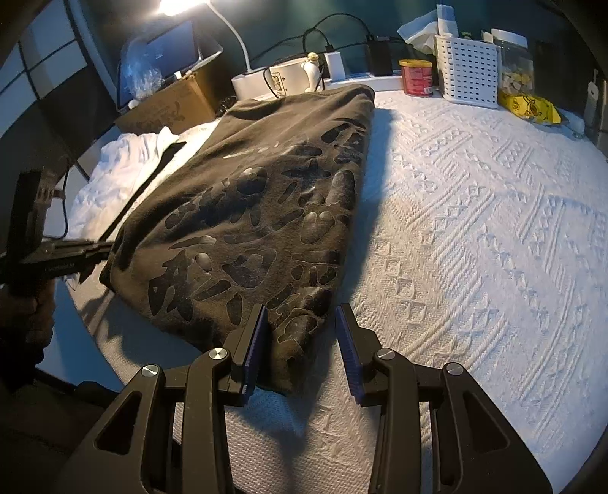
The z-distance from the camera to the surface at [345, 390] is 10.2 cm.
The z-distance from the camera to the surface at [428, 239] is 13.9 cm.
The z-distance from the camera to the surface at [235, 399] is 6.3 cm.
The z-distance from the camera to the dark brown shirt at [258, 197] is 16.3 cm.
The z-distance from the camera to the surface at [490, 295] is 10.4 cm.
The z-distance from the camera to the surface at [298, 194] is 16.2 cm.
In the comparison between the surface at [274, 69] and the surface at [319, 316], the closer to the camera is the surface at [319, 316].
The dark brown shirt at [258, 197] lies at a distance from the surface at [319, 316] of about 9.4 cm.
